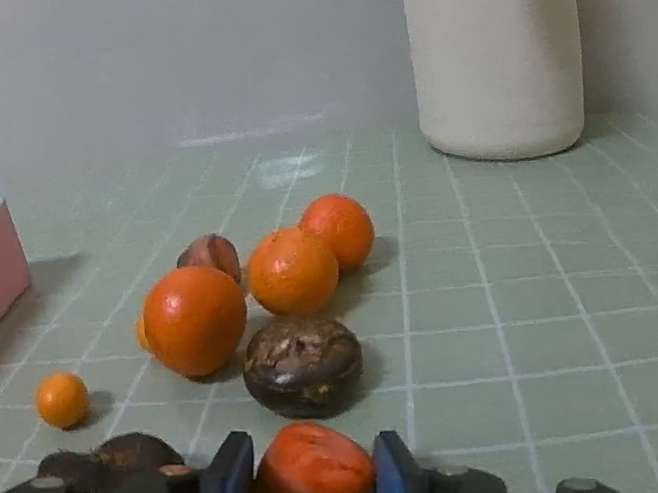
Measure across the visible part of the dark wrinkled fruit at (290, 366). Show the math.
True size ≈ 4.0 cm
Edges: (243, 366), (361, 366)
Size in the image = 361 - 243 = 118 px
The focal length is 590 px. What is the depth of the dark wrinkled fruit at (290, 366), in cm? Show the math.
Distance = focal length · true size / size in the image = 590 · 4.0 / 118 = 20.0 cm
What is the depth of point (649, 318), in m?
0.210
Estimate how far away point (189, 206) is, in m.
0.417
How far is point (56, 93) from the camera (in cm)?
53.9
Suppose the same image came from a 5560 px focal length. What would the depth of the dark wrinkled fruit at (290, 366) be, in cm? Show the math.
Distance = focal length · true size / size in the image = 5560 · 4.0 / 118 = 188.5 cm
